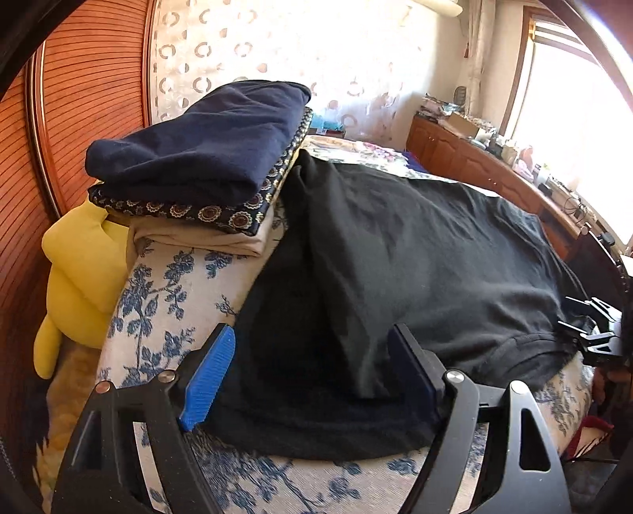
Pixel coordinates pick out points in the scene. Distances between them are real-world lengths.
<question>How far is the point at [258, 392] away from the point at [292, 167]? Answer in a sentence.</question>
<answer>A string stretched from the point at [258, 392] to the point at [292, 167] would measure 23.1 centimetres.</answer>
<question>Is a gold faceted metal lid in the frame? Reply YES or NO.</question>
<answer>NO</answer>
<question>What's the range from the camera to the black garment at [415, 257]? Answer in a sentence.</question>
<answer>The camera depth at the black garment at [415, 257] is 21.0 centimetres.</answer>
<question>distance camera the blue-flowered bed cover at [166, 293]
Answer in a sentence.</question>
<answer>The estimated depth of the blue-flowered bed cover at [166, 293] from the camera is 15.7 centimetres.</answer>
